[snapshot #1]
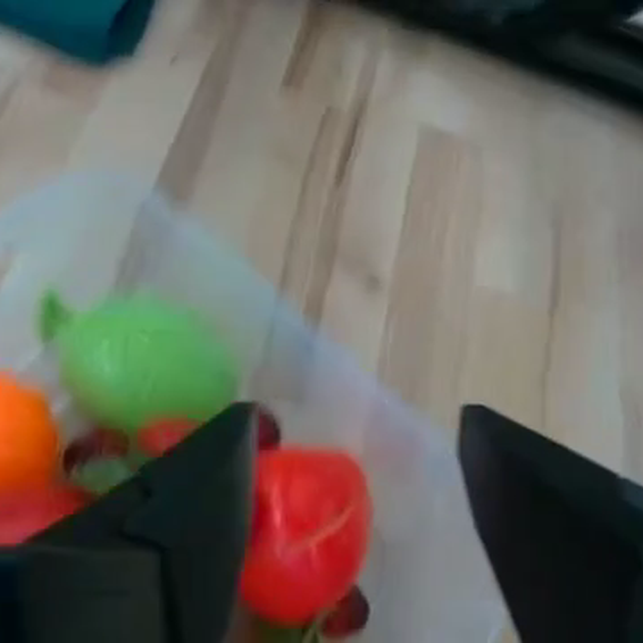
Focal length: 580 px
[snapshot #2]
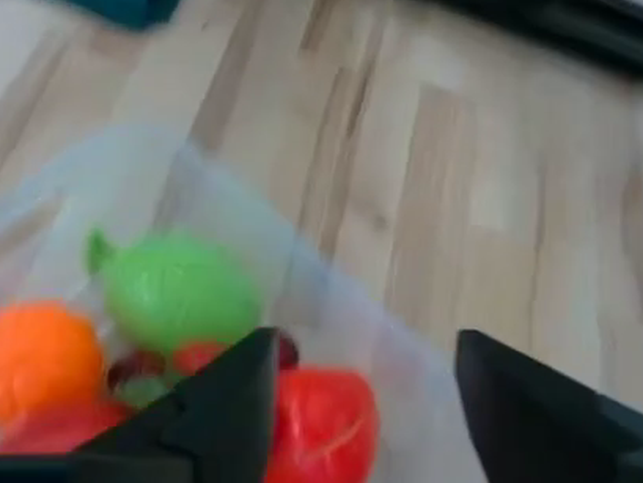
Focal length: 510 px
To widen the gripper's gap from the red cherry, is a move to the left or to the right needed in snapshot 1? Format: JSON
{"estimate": "right"}
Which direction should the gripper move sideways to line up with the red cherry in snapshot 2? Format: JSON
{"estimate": "left"}
